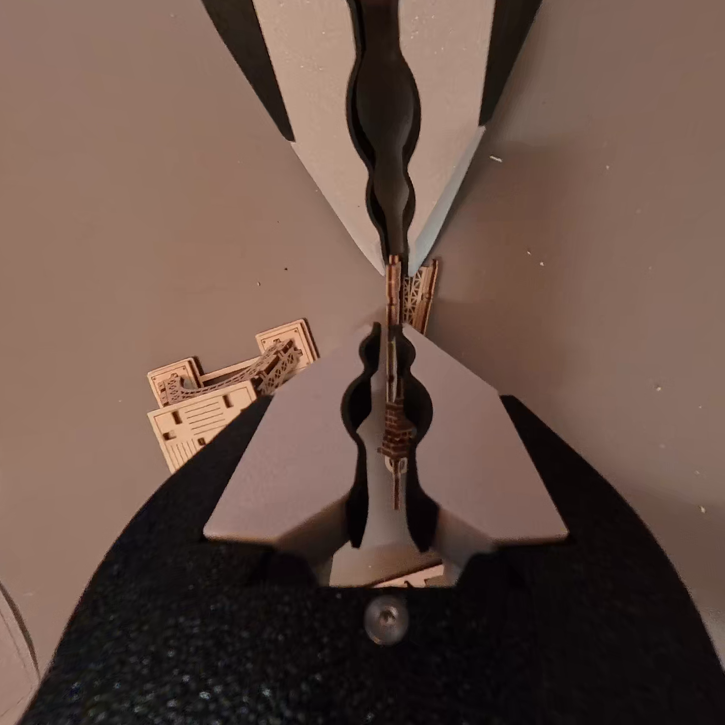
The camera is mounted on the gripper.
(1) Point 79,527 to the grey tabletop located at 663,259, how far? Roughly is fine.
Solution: About 13 in.
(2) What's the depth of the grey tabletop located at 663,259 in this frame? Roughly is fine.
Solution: About 6 in.
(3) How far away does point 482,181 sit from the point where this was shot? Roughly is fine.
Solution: About 6 in.
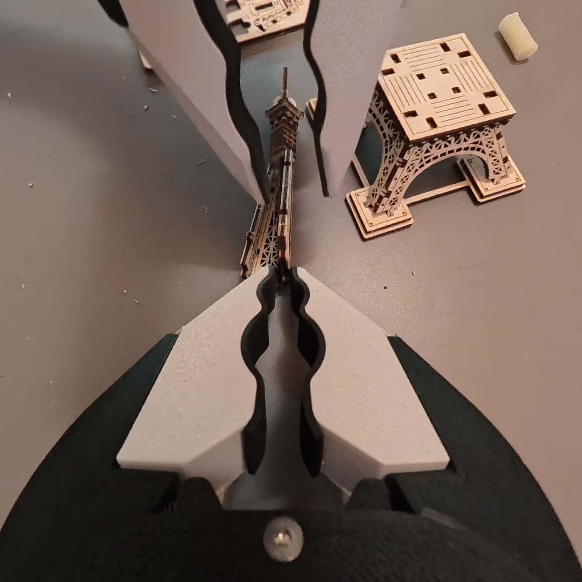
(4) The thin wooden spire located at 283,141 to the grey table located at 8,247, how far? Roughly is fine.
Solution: About 6 in.
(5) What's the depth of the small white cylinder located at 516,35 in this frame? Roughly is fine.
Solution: About 8 in.
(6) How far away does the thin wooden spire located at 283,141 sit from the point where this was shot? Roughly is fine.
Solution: About 6 in.
